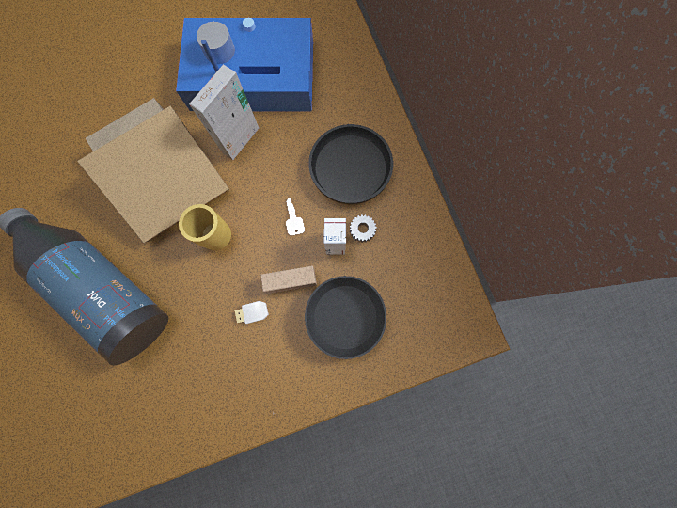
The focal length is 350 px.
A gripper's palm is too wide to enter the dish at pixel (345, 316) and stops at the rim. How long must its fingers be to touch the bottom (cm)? 2.4
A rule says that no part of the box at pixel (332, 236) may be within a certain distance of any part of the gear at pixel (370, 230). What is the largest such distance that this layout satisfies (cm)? 0.6
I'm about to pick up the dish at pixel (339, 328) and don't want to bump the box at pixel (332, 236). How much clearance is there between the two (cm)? 2.8
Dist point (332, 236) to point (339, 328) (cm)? 10.7
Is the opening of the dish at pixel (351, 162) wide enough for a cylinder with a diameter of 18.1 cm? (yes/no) No
